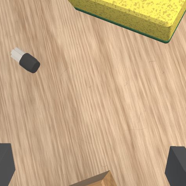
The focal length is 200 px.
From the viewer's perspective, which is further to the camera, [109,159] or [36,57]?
[36,57]

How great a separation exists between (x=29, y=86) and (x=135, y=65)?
11.0 centimetres

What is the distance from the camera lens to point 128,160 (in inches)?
6.82

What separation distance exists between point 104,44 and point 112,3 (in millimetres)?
46

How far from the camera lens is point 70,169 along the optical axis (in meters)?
0.188

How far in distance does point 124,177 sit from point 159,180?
28 millimetres

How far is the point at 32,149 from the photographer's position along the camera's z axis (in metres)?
0.203

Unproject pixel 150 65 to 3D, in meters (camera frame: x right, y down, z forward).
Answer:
(0.049, -0.023, 0.173)

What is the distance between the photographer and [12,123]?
212 mm

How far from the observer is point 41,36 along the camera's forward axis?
209 millimetres

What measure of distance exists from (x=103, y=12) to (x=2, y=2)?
0.137 metres

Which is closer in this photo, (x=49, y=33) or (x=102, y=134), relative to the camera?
(x=102, y=134)

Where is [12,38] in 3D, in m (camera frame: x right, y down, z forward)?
(-0.091, -0.061, 0.221)

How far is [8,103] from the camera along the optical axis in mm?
216

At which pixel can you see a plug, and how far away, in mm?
(25, 60), 199 mm

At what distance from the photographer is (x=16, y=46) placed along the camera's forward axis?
0.218 m

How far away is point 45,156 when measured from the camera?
0.648 ft
